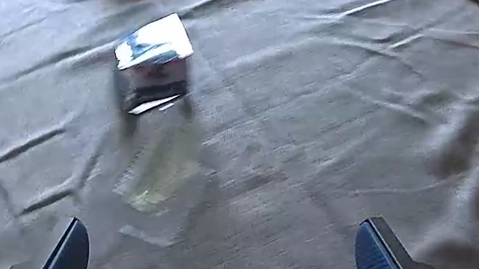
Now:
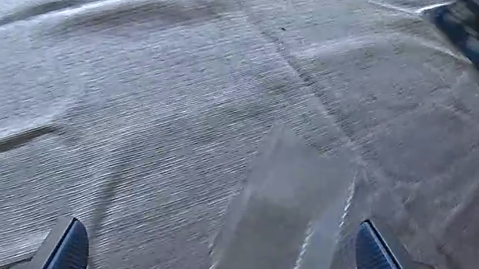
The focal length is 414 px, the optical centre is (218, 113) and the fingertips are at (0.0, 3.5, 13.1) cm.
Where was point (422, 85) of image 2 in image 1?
[323, 74]
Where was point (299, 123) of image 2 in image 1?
[214, 112]
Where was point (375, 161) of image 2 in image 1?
[265, 131]
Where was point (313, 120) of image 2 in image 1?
[224, 109]
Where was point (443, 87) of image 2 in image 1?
[343, 73]
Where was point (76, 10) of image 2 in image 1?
[83, 54]
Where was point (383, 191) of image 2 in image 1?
[264, 153]
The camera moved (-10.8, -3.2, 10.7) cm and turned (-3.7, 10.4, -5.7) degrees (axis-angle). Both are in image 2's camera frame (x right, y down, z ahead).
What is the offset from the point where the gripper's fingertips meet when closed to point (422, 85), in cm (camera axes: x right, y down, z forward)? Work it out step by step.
Same point in image 1: (323, 74)
Lens distortion: too large to triangulate
Estimated depth ~ 25.8 cm
Right of the camera ~ 13.9 cm
Down from the camera ~ -1.9 cm
From the fingertips = (right, down, depth) - fingertips = (13.9, -1.9, 25.8) - (0.0, 3.5, 13.1) = (13.9, -5.4, 12.7) cm
Is that point where the fingertips would close? no
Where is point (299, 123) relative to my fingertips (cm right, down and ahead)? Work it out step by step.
Same point in image 1: (214, 112)
Lens distortion: small
Without the rotation = (214, 112) rotated by (3.7, -10.4, 5.7) degrees = (139, 81)
Shift in x = 139 - 299 = -160 px
Pixels from centre = 139 - 218 = -79 px
Depth = (focal length * move right - pixels from centre * move ahead) / shift = (414 * (-10.8) - (-79) * 10.7) / (-160) = (-4471.2 - (-845.3)) / (-160) = -3625.9 / (-160) = 22.7 cm
Right of the camera = (x - centre x) * depth / focal length = (299 - 218) * 22.7 / 414 = 4.4 cm
Down from the camera = (y - centre y) * depth / focal length = (123 - 113) * 22.7 / 414 = 0.5 cm
From the fingertips = (right, down, depth) - fingertips = (4.4, 0.5, 22.7) - (0.0, 3.5, 13.1) = (4.4, -3.0, 9.6) cm
Is that point where the fingertips would close? no
